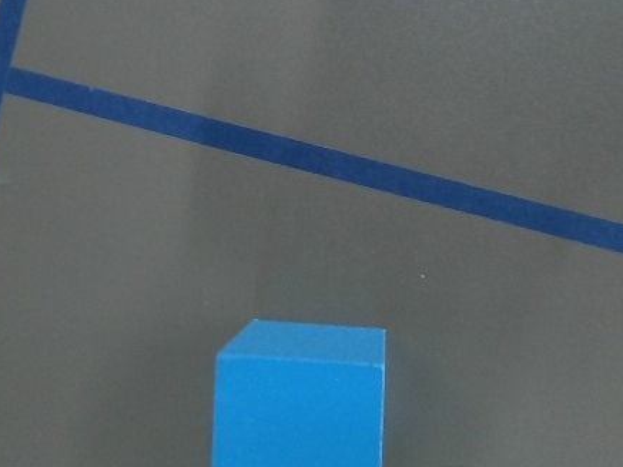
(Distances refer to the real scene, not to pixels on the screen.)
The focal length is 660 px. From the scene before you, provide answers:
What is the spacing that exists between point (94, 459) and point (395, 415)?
4.53 inches

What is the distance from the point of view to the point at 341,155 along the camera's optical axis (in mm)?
238

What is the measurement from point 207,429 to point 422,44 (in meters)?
0.163

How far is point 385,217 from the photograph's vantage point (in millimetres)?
239

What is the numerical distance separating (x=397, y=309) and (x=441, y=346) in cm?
2.1

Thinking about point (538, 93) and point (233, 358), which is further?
point (538, 93)

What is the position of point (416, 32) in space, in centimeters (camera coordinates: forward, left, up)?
(23.2, -3.8, 7.3)

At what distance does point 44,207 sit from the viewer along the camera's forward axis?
0.832 ft

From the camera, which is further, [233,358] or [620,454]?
[620,454]

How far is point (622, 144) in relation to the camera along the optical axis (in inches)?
8.93

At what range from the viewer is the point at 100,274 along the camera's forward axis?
25.3 centimetres

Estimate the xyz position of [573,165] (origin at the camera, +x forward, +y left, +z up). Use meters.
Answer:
(0.229, -0.094, 0.024)

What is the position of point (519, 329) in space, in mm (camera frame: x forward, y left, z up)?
(237, -75, -35)

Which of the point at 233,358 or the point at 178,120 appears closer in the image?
the point at 233,358

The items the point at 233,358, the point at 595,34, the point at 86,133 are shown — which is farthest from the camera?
the point at 86,133

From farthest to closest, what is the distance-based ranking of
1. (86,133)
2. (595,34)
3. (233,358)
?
(86,133), (595,34), (233,358)

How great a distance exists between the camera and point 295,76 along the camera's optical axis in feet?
0.782

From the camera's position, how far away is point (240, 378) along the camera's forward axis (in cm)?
19.5

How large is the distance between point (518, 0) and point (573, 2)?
0.77 inches

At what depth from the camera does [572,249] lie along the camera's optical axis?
23.2cm

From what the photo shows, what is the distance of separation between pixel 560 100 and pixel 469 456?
13.4 cm

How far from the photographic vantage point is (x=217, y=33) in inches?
9.46

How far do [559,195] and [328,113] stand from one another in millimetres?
88
